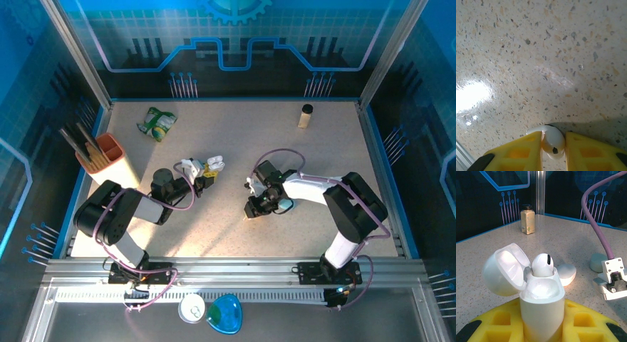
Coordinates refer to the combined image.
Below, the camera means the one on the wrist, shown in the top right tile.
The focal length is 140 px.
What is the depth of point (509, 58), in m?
0.098
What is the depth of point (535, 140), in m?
0.076
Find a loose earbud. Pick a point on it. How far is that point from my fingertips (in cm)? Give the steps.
Where the fingertips would meet: pixel (554, 138), depth ≈ 9.3 cm
Loose earbud: pixel (552, 140), depth ≈ 8.6 cm
Ahead = object depth - fingertip depth = 8.6 - 9.3 = -0.7 cm
Right of the fingertips ≈ -0.1 cm
Down from the fingertips ≈ -0.1 cm
Total distance = sqrt(ahead^2 + right^2 + down^2) = sqrt((-0.7)^2 + (-0.1)^2 + (-0.1)^2) = 0.7 cm
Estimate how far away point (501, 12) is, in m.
0.089
